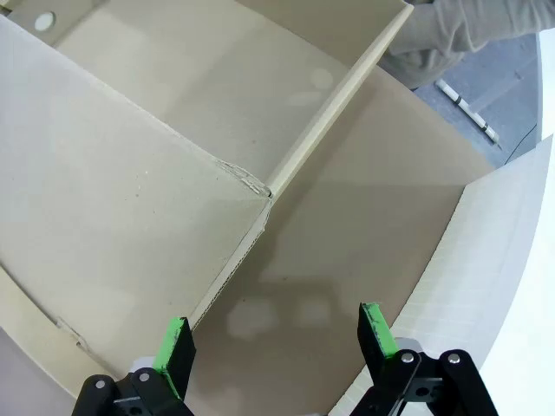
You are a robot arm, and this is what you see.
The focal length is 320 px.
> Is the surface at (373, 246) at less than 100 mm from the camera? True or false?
false
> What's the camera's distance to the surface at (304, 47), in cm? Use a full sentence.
In camera coordinates, the surface at (304, 47) has a depth of 27.4 cm.
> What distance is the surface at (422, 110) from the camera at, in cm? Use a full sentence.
Seen from the camera, the surface at (422, 110) lies at a depth of 27.0 cm.
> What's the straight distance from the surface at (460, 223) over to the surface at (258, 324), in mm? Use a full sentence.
The direct distance between the surface at (460, 223) and the surface at (258, 324) works out to 187 mm.
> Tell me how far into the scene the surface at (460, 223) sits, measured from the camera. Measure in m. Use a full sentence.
Along the camera's viewing axis, the surface at (460, 223) is 0.233 m out.
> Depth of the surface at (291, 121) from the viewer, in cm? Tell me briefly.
The surface at (291, 121) is at a depth of 26.4 cm.
